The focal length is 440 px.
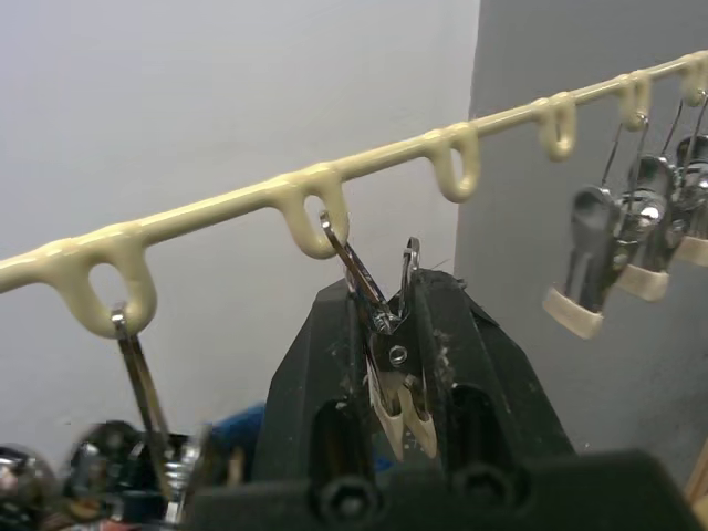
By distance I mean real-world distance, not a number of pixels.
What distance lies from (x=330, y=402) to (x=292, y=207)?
0.135ft

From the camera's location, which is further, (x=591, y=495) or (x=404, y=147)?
(x=404, y=147)

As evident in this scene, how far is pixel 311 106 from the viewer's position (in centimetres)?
76.5

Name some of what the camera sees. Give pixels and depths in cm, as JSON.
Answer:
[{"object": "metal clip", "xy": [389, 377], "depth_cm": 9.8}]

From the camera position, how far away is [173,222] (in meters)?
0.086

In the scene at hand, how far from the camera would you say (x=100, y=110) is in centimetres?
63.4

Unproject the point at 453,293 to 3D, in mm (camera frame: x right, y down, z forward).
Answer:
(20, 6, 86)

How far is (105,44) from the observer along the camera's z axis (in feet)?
1.997

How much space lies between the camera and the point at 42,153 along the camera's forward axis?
0.623m

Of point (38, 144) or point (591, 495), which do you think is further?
point (38, 144)

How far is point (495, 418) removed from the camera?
0.198 ft

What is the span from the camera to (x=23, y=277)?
0.082 meters

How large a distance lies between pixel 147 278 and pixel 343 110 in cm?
75.7

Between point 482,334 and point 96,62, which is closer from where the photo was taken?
point 482,334

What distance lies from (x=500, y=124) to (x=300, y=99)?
68.3 cm

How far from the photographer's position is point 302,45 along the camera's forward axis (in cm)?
72.3

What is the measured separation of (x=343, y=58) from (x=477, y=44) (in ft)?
0.971

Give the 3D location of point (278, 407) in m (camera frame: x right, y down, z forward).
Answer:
(-0.011, 0.022, 0.067)
